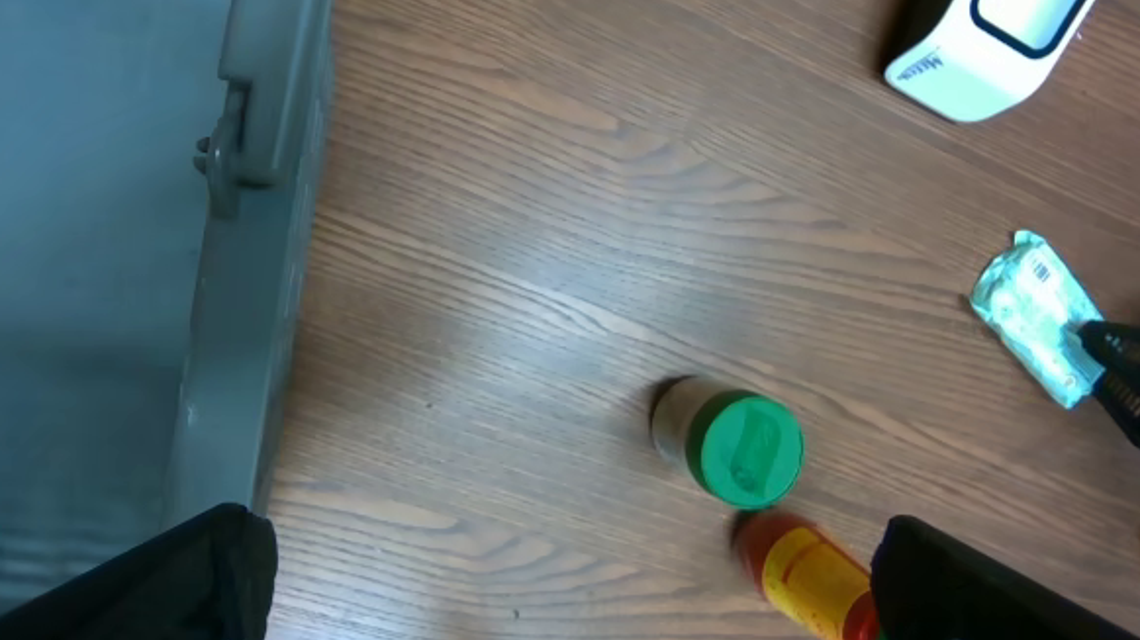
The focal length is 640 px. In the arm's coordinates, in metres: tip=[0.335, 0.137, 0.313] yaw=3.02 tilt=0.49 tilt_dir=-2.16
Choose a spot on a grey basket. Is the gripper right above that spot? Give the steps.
Grey basket: at (77, 259)
Spot straight below the gripper: (451, 358)
Error right in the image ≈ -0.211 m
Error up in the image ≈ 0.059 m
Image right, in the arm's axes = (cos(yaw), sin(yaw)) = (cos(3.02), sin(3.02)) = (-0.993, 0.121)
Image up, in the arm's axes = (-sin(yaw), cos(yaw)) = (-0.121, -0.993)
Move = error right × image right + error up × image up = -0.211 × (-0.993, 0.121) + 0.059 × (-0.121, -0.993) = (0.202, -0.084) m
Target = tip + move = (0.335, 0.137) + (0.202, -0.084) = (0.537, 0.053) m
Length of the move = √(0.202² + (-0.084)²) = 0.219 m
Lined up (within 0.02 m)? 0.219 ≥ 0.02, so no
